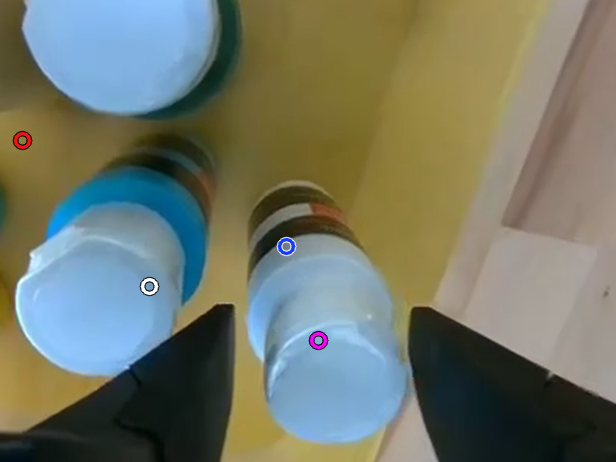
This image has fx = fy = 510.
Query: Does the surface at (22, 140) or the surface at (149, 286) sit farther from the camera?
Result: The surface at (22, 140).
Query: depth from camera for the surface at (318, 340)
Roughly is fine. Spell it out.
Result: Eighty-six millimetres.
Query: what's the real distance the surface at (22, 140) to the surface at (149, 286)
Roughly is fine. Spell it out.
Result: One hundred twenty millimetres.
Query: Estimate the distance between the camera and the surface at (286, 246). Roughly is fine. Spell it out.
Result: One hundred fourteen millimetres.
